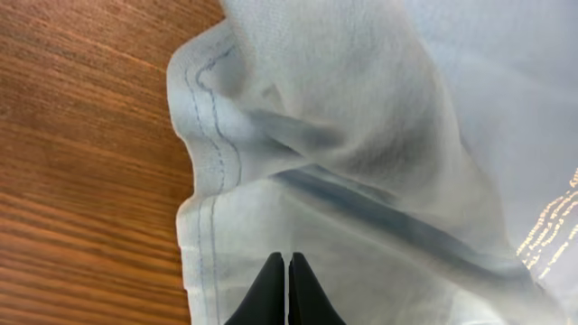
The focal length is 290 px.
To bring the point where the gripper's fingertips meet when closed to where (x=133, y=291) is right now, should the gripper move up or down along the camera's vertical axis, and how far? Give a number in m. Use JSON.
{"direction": "down", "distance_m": 0.026}

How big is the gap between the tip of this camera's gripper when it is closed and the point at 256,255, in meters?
0.044

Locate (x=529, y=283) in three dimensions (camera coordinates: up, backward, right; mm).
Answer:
(-78, -189, 157)

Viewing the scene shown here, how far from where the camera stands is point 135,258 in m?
0.128

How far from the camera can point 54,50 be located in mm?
91

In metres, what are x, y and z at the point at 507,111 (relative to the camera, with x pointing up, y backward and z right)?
(0.024, -0.134, 0.101)

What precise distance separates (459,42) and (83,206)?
0.530ft

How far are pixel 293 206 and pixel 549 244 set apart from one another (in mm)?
168

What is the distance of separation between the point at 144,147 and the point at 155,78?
2.6 cm

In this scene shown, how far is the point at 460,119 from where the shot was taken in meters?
0.131

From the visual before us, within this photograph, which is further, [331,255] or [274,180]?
[331,255]

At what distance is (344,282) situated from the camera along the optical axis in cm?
15.5

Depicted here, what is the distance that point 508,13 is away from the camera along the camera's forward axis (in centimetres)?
11.4

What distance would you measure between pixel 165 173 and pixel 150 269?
0.161ft

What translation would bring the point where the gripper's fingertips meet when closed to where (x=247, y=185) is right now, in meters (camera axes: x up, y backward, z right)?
(0.024, -0.025, -0.016)

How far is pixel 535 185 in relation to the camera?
0.510 ft

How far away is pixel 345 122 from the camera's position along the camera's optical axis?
0.116m

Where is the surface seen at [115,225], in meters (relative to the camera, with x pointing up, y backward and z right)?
(-0.026, -0.119, -0.072)

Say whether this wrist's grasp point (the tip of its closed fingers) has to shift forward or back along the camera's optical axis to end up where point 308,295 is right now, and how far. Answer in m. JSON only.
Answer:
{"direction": "back", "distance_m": 0.030}

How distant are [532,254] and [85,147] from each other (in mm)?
242

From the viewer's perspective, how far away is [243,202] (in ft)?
0.404

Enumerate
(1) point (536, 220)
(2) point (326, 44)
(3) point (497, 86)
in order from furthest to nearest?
1. (1) point (536, 220)
2. (3) point (497, 86)
3. (2) point (326, 44)

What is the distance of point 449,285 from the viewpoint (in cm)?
17.1

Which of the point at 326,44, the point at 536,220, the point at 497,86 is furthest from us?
the point at 536,220

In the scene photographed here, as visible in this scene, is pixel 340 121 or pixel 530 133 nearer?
pixel 340 121

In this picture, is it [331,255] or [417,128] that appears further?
[331,255]
